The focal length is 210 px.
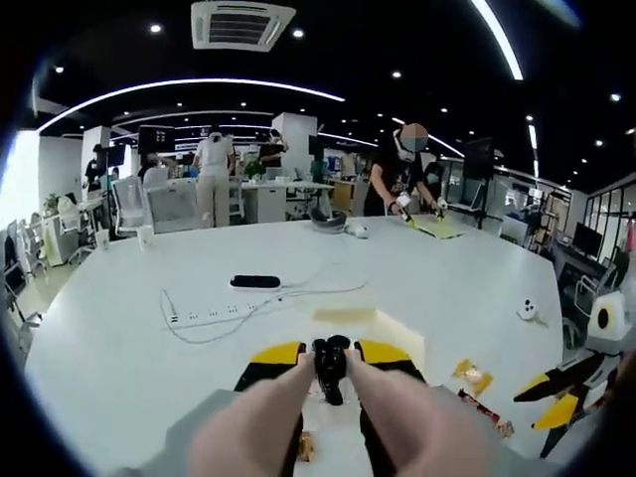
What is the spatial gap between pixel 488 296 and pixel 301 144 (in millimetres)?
5473

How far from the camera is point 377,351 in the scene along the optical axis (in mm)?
88

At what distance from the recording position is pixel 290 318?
37.5 centimetres

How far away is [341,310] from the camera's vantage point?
36.6cm

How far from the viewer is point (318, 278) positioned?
52.4 cm

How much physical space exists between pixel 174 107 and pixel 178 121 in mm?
1034

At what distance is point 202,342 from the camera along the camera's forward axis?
0.278 metres

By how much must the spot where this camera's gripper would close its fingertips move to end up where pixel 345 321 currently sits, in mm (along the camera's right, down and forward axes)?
(40, 88, 237)

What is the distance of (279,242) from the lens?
2.415 ft

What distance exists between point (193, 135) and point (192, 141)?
0.184 meters

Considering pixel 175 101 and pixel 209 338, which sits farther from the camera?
pixel 175 101

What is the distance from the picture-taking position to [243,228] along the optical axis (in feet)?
2.804

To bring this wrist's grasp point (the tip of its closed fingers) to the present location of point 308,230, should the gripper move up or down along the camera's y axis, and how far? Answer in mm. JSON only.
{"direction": "up", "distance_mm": 114}

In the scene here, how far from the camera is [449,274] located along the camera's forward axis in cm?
59.6

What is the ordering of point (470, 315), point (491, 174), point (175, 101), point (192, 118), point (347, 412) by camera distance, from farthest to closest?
point (192, 118) → point (175, 101) → point (491, 174) → point (470, 315) → point (347, 412)

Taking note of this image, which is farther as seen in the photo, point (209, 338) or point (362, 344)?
point (209, 338)

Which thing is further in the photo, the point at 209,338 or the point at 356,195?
the point at 356,195

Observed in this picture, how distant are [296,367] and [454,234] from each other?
128.5 cm

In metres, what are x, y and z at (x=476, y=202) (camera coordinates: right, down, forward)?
(1.336, -0.375, 1.471)

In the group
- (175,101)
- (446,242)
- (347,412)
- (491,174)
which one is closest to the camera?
(347,412)

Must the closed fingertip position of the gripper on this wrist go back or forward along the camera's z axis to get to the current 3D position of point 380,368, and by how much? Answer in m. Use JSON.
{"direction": "back", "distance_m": 0.050}

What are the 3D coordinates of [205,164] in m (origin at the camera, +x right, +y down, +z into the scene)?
(-1.225, -0.823, 1.788)

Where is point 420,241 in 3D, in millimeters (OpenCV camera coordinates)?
(441, -13, 895)

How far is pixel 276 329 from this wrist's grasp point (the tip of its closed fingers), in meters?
0.252

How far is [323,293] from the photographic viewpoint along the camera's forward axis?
46.5 centimetres

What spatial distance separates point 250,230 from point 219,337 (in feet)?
1.972

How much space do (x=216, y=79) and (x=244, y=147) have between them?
3207 mm
